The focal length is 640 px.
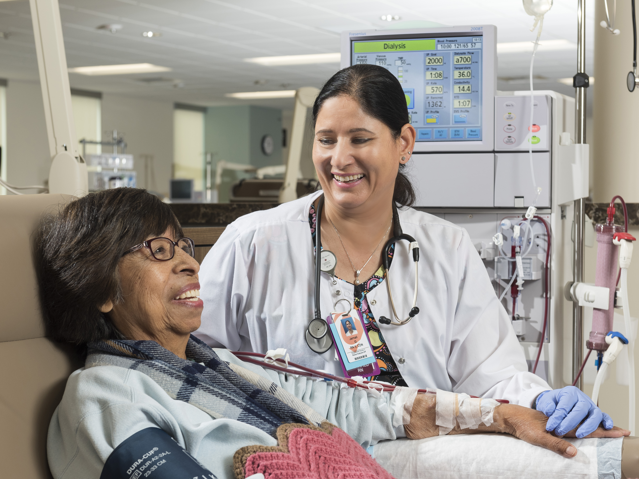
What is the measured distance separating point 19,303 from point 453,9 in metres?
5.90

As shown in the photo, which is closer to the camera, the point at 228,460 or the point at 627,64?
the point at 228,460

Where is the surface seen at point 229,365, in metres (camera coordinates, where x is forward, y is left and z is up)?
(1.31, 0.18, -0.26)

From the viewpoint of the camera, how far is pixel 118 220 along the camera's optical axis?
3.73 ft

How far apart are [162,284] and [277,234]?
51 centimetres

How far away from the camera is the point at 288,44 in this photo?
26.1 feet

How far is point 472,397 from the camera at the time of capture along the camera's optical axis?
136 cm

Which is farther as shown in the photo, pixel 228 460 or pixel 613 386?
pixel 613 386

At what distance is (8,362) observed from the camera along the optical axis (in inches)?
41.9

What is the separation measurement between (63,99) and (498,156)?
1266 mm

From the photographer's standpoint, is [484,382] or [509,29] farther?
[509,29]

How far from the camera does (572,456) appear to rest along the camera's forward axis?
1225 mm

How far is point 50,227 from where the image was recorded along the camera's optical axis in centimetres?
116

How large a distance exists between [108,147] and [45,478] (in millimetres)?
11270

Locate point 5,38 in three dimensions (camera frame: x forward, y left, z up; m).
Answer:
(7.68, 3.70, 2.37)

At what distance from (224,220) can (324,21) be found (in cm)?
465

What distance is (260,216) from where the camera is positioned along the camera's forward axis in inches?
66.5

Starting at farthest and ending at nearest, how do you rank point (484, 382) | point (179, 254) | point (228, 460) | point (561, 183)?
point (561, 183) → point (484, 382) → point (179, 254) → point (228, 460)

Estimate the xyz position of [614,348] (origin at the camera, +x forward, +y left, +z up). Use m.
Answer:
(1.79, -0.83, -0.31)

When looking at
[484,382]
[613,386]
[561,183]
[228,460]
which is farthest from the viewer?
[613,386]

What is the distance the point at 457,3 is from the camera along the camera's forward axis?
237 inches

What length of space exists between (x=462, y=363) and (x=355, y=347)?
0.92ft

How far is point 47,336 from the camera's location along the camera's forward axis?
115cm
